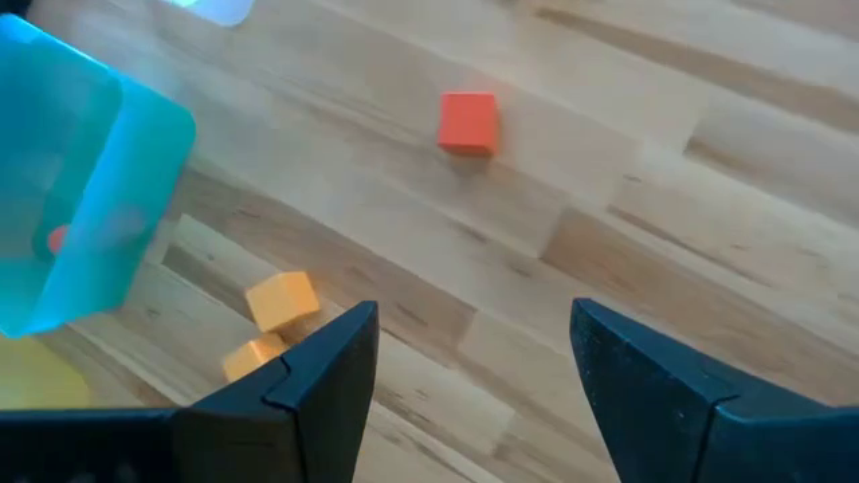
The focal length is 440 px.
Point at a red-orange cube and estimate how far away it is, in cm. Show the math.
Location: (470, 109)
Edge pixels: (467, 154), (470, 92)
Apparent size = √((470 - 467)² + (154 - 92)²) = 62 px
True size ≈ 3.5 cm
Distance = focal length × true size / apparent size = 440 × 3.5 / 62 = 24.8 cm
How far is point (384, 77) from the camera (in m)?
0.293
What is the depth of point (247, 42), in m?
0.319
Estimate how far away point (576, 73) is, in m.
0.264
